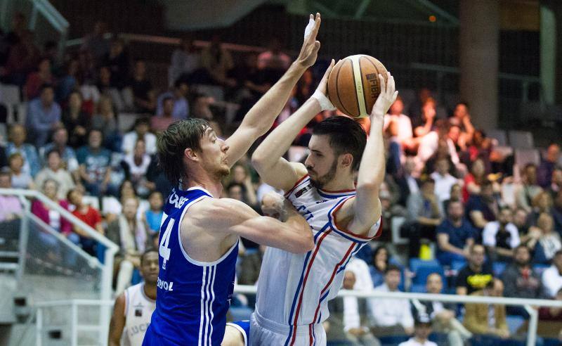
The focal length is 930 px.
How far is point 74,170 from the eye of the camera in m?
11.2

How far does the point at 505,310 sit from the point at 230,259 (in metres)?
4.27

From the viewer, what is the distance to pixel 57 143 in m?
11.5

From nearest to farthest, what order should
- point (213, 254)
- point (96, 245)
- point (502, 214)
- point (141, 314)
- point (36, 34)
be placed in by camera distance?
point (213, 254), point (141, 314), point (96, 245), point (502, 214), point (36, 34)

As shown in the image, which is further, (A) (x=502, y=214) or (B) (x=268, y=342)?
(A) (x=502, y=214)

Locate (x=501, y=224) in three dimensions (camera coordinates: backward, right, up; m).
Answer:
(-11.95, 2.84, -0.67)

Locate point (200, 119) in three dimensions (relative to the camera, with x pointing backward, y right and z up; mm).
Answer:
(-4535, -394, 260)

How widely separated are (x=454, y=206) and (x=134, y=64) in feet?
20.2

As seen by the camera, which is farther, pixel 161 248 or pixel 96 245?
pixel 96 245

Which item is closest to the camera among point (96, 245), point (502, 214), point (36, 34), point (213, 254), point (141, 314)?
point (213, 254)

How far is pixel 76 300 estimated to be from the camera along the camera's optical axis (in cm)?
820

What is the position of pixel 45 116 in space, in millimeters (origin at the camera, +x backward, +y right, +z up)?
(-12289, -3128, 750)

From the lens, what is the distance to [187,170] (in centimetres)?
435

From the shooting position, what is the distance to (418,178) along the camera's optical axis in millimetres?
12797

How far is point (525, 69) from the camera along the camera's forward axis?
18562 mm

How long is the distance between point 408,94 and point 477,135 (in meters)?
2.14

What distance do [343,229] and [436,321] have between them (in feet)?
11.6

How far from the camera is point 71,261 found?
8766 millimetres

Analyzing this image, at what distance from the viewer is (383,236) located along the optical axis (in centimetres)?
1192

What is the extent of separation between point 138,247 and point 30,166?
2.14m

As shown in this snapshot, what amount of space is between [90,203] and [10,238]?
1543 mm

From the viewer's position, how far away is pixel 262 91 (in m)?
14.6

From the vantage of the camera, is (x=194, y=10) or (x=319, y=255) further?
(x=194, y=10)
